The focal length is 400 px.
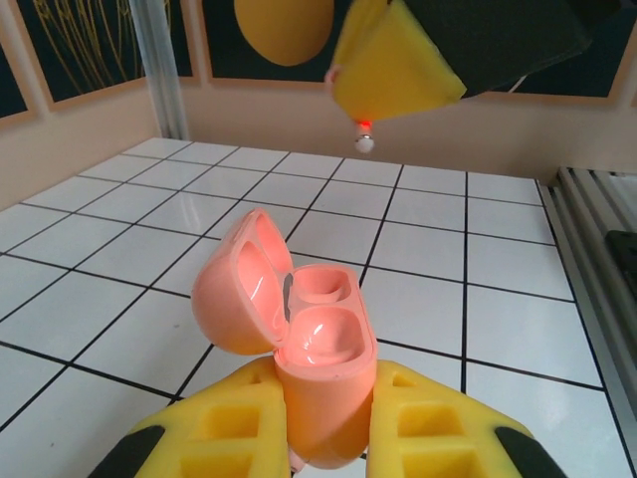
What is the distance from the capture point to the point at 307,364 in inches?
3.12

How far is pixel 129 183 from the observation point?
0.60 m

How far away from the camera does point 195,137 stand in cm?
83.0

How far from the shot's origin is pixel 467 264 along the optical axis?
419 mm

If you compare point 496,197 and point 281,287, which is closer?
point 281,287

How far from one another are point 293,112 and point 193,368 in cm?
54.7

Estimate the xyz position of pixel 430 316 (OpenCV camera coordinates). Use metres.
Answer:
(0.103, 0.068, 0.355)

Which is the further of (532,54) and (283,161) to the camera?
(283,161)

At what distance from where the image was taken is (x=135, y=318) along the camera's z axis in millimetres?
357

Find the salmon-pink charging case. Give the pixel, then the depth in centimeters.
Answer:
(317, 344), 8.8 centimeters

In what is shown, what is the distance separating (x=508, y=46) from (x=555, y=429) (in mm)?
263

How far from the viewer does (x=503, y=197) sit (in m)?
0.55

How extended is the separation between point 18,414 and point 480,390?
33.3cm

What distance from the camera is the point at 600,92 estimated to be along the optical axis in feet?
1.87

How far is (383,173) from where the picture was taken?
24.48 inches

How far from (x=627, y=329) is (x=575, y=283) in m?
0.06

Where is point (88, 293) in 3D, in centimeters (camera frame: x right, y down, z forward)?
(-22.6, 5.1, 38.7)

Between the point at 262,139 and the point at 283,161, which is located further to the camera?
the point at 262,139
